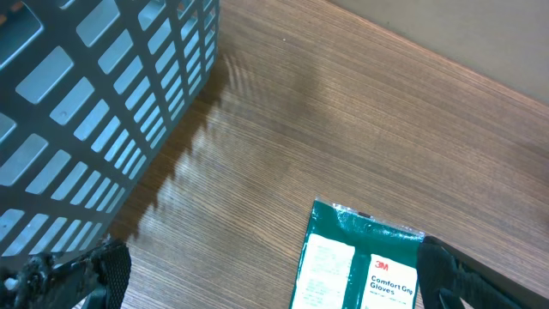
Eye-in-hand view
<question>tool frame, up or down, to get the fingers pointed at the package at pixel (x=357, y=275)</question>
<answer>Go down.</answer>
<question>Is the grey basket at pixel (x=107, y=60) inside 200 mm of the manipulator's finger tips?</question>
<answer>yes</answer>
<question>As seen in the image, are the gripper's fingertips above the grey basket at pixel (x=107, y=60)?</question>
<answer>No.</answer>
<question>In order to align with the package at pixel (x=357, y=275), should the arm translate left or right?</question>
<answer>It's right for the package at pixel (x=357, y=275).</answer>
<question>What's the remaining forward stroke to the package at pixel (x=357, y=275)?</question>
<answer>0.142 m forward.</answer>
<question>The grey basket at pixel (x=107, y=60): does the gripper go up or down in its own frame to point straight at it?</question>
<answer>It's up in the gripper's frame.</answer>
